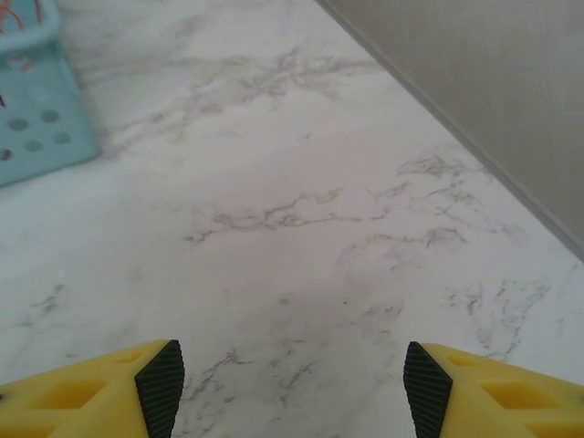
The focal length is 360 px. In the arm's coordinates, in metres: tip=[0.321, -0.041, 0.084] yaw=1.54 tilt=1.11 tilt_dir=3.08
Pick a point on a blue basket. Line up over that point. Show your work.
Blue basket: pixel (47, 136)
Spot straight below the gripper: (284, 411)
Error right in the picture ≈ -0.132 m
Error up in the picture ≈ 0.124 m
Picture right, in the arm's axes = (cos(yaw), sin(yaw)) = (cos(1.54), sin(1.54)) = (0.031, 1.000)
Picture up, in the arm's axes = (-sin(yaw), cos(yaw)) = (-1.000, 0.031)
Move = error right × picture right + error up × picture up = -0.132 × (0.031, 1.000) + 0.124 × (-1.000, 0.031) = (-0.128, -0.128) m
Target = tip + move = (0.321, -0.041) + (-0.128, -0.128) = (0.193, -0.169) m
Length of the move = √((-0.128)² + (-0.128)²) = 0.181 m
Lined up before the move (within 0.02 m)? 0.181 ≥ 0.02, so no
